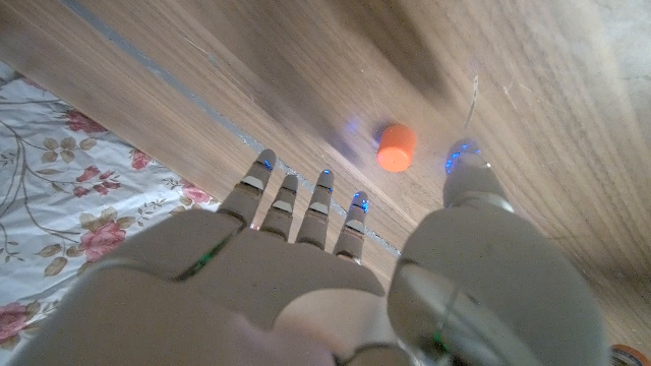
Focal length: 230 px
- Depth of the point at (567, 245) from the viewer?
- ~21.6 centimeters
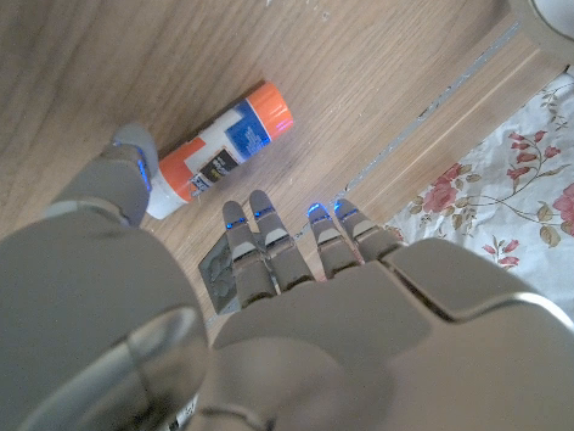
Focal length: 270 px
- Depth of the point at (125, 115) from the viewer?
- ~13.8 centimeters
